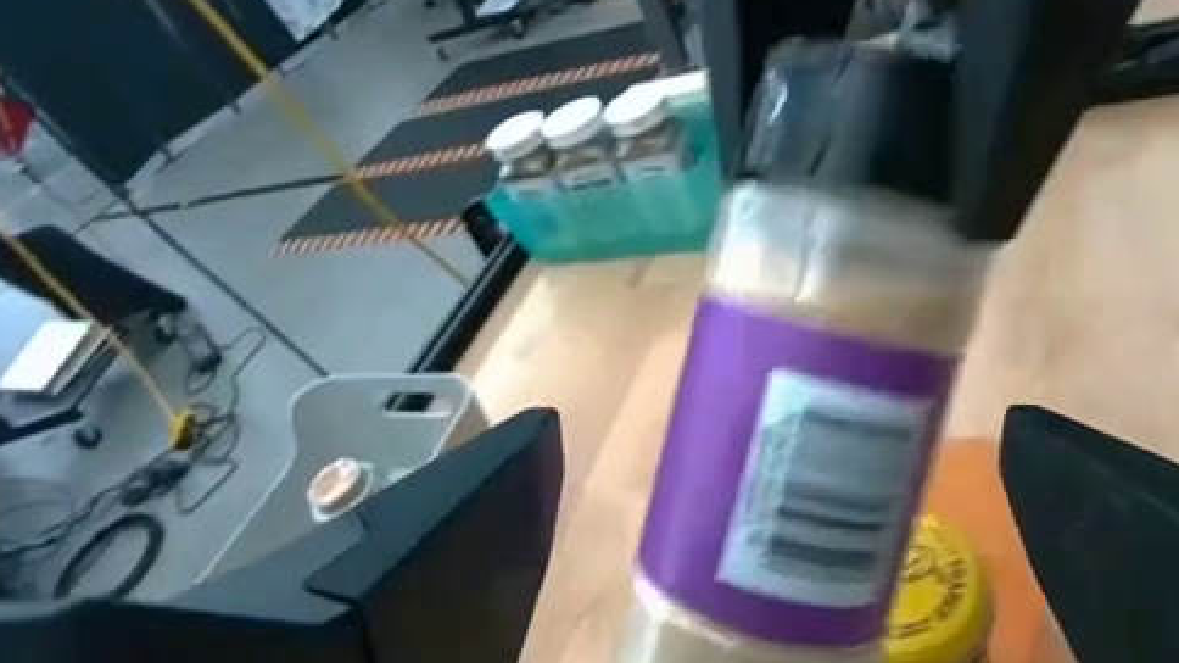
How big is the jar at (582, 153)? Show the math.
Real span ~ 6.3 cm
Edges: (567, 105), (594, 189)
Span in the image = sqrt((594 - 567)**2 + (189 - 105)**2) = 88 px
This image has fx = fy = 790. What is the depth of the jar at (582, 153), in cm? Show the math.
Distance = focal length * real span / span in the image = 790 * 6.3 / 88 = 56.6 cm
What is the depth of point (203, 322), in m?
2.890
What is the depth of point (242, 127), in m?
4.728
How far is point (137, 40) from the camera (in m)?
4.545
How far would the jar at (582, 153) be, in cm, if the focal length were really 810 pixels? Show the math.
Distance = focal length * real span / span in the image = 810 * 6.3 / 88 = 58.0 cm
